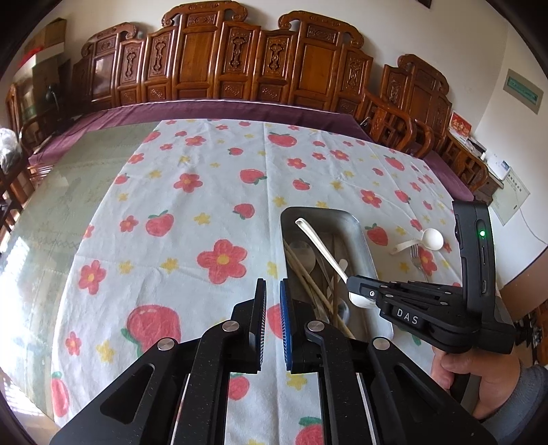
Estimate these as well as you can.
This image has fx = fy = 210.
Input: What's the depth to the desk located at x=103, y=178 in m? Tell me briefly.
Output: Roughly 0.35 m from the viewpoint.
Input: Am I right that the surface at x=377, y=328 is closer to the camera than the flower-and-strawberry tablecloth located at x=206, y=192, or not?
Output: Yes
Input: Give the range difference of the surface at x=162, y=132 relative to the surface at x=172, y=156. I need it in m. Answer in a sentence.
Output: My estimate is 0.07 m.
